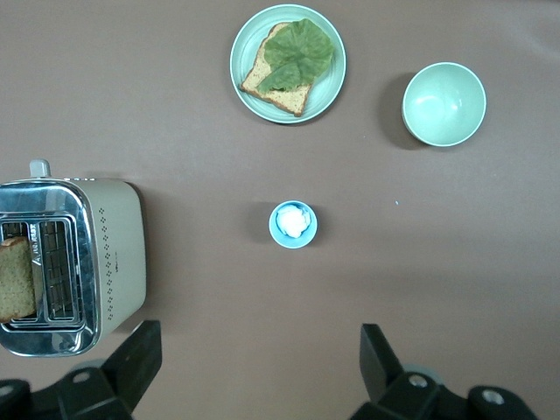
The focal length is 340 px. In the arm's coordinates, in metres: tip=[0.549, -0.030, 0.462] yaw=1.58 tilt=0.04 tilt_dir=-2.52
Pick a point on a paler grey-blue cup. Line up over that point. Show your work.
Paler grey-blue cup: pixel (293, 224)
Spot straight below the gripper: (283, 236)
Offset right in the picture ≈ 0.018 m
Offset up in the picture ≈ 0.021 m
Picture right, in the arm's axes = (cos(yaw), sin(yaw)) = (cos(1.58), sin(1.58)) = (-0.009, 1.000)
Picture up, in the arm's axes = (-sin(yaw), cos(yaw)) = (-1.000, -0.009)
Move = offset right × picture right + offset up × picture up = 0.018 × (-0.009, 1.000) + 0.021 × (-1.000, -0.009) = (-0.021, 0.018) m
Goal = tip + move = (0.549, -0.030) + (-0.021, 0.018) = (0.528, -0.012) m
Distance to move = √((-0.021)² + 0.018²) = 0.028 m
Lined up before moving (within 0.02 m)? 0.028 ≥ 0.02, so no
